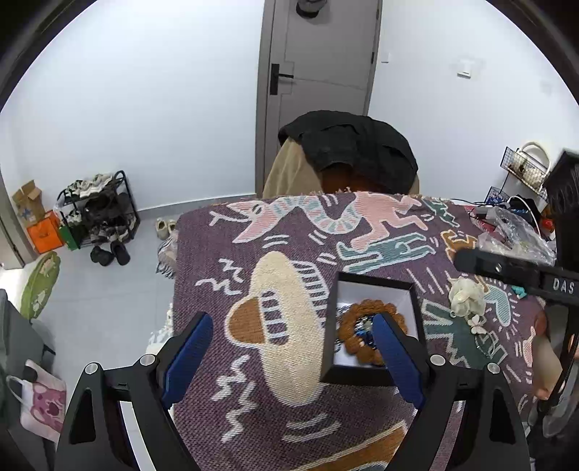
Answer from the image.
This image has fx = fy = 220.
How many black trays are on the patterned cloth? Just one
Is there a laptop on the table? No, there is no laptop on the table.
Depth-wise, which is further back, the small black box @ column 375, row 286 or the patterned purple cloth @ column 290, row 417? the small black box
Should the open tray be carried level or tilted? Level
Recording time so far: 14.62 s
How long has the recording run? The recording has run for 14.62 s.
